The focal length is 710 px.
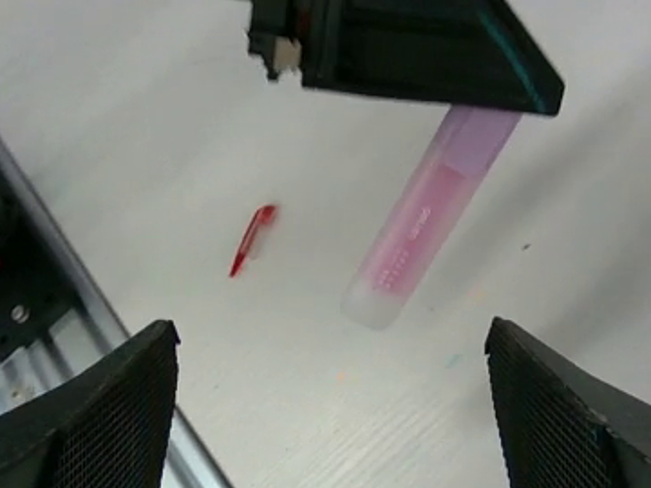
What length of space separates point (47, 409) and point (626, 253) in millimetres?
329

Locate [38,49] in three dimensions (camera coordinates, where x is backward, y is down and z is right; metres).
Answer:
(-0.601, -0.165, -0.243)

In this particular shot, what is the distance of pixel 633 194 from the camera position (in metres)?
0.375

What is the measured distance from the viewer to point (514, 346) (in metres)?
0.127

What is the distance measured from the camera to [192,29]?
0.545 metres

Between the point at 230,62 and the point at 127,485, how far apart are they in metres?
0.440

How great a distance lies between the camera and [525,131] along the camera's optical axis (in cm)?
41.2

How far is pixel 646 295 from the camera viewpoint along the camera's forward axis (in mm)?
352

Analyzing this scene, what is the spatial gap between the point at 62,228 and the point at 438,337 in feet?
0.936

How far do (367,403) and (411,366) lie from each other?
3.1 centimetres

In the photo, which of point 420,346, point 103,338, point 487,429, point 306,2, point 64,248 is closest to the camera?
point 306,2

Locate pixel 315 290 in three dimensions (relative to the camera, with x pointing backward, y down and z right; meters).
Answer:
(-0.418, 0.027, -0.006)

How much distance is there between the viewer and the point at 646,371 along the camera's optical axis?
338 millimetres

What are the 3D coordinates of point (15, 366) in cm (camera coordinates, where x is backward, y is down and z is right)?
(-46.8, 8.0, -20.4)

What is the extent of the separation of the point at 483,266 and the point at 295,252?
11.5 cm

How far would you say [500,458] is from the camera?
1.134 feet

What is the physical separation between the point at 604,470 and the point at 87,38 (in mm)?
584

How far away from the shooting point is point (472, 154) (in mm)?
251

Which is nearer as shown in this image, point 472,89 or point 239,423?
point 472,89

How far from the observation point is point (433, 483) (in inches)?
13.83

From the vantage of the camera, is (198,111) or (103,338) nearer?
(103,338)

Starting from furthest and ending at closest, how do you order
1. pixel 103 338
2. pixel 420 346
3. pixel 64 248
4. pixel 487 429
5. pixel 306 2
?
pixel 64 248 > pixel 103 338 > pixel 420 346 > pixel 487 429 > pixel 306 2

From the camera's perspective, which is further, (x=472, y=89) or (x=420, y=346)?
(x=420, y=346)
